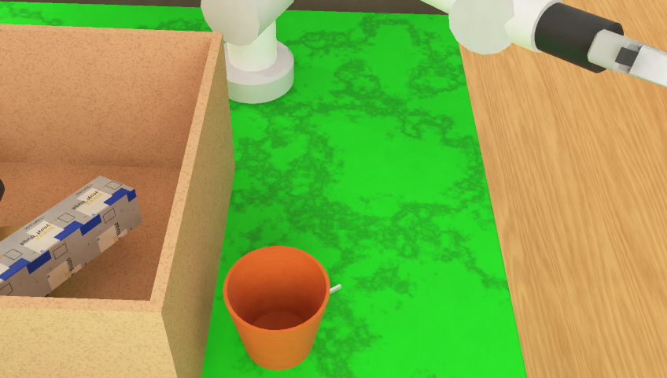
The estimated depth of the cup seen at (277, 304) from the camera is 0.628 m.
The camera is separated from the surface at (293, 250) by 0.589 m.
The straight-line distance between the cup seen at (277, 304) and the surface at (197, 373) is 0.095 m.
